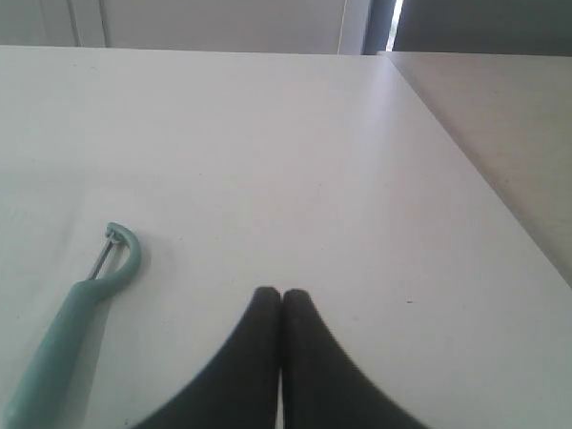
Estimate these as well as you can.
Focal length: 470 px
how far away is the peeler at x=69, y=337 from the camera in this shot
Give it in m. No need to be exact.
The peeler at x=69, y=337 sits about 0.27 m away.
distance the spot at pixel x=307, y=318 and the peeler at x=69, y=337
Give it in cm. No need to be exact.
Roughly 22 cm in a straight line.
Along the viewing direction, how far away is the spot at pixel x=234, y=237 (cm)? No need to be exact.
The camera is 37 cm from the spot at pixel x=234, y=237.
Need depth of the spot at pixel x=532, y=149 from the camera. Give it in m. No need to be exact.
The depth is 0.53 m.
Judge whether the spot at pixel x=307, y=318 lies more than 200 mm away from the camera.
no
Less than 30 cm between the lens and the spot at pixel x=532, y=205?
no
